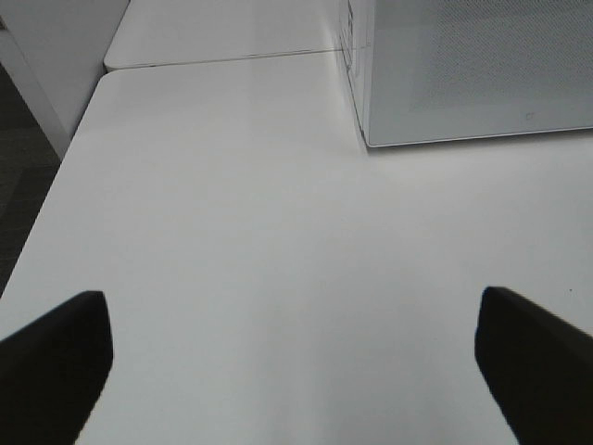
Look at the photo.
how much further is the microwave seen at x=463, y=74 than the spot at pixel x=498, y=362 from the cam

0.342 m

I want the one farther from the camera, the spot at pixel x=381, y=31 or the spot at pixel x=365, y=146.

the spot at pixel x=365, y=146

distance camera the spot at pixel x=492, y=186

0.479 m

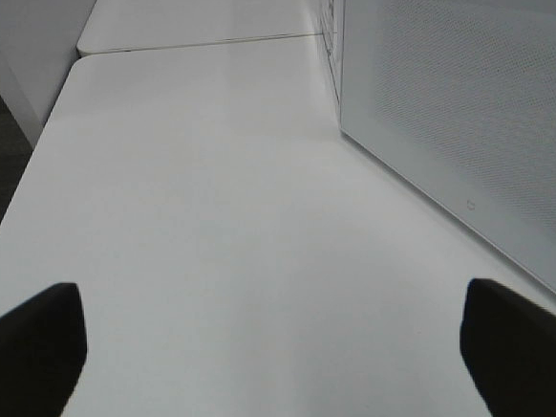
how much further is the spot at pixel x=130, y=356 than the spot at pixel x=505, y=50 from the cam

0.077 m

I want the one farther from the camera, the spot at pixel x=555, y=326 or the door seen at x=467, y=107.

the door seen at x=467, y=107

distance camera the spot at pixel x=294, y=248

0.439 m

